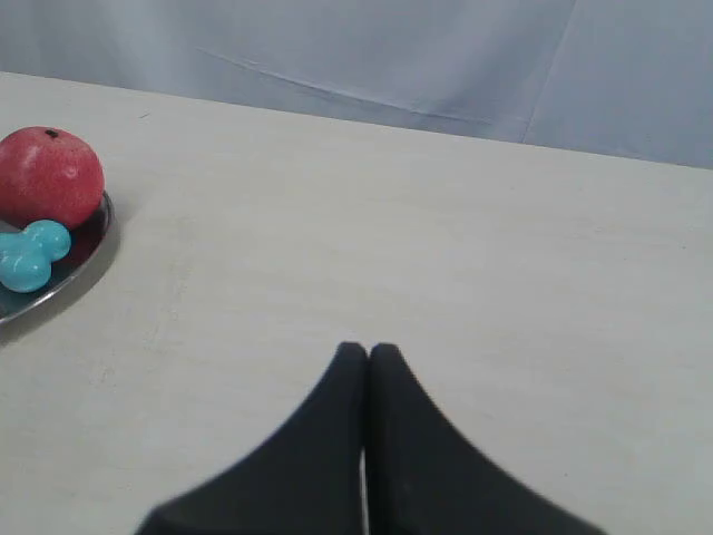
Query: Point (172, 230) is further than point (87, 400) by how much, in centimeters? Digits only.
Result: 14.3
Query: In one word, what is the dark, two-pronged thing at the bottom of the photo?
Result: Gripper
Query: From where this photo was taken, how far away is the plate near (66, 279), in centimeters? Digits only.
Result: 37.4
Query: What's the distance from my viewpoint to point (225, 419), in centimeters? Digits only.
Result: 31.4
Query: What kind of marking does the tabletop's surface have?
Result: Faint wood grain
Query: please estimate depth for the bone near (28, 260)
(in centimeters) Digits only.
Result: 35.8
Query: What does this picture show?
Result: A dark gripper reaches over a mostly bare, pale table, with a dish holding a red fruit and a shiny blue bone-shaped object at the left edge.
